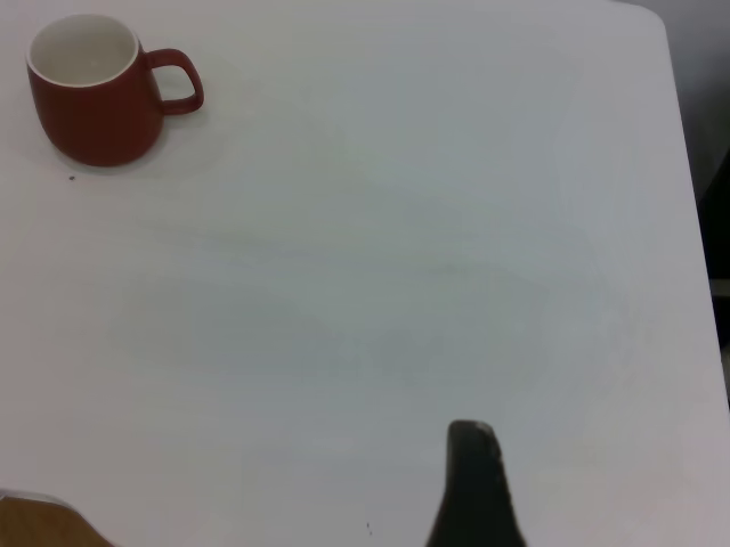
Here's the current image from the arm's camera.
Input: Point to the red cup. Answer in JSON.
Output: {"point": [97, 97]}
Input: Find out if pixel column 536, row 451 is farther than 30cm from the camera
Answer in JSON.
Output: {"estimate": true}
